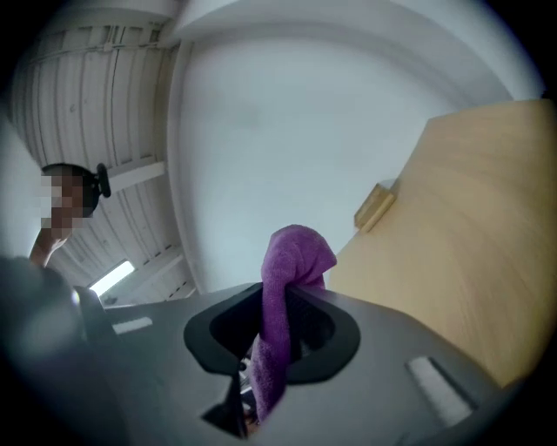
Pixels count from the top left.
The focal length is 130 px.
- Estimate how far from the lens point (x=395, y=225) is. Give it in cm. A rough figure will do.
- Estimated at 39cm.
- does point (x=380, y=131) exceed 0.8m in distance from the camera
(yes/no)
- no
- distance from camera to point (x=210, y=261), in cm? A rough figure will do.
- It's roughly 178cm from the lens.
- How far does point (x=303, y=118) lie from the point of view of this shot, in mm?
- 561mm, roughly.
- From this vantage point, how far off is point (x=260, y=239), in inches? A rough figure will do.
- 42in, roughly.
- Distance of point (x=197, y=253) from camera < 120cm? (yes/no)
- no
